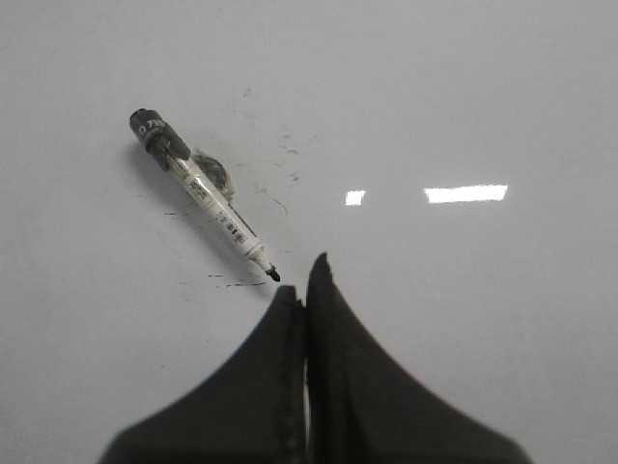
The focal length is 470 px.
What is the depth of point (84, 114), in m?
0.322
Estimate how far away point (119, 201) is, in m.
0.319
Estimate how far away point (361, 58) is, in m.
0.323
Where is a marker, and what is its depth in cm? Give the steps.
Location: (157, 137)
Endpoints: (134, 112), (274, 266)
Span in the image = sqrt((274 - 134)^2 + (266 - 112)^2) = 208 px
Physical span ≈ 13.1 cm
Depth = focal length * physical span / span in the image = 470 * 13.1 / 208 = 29.6 cm
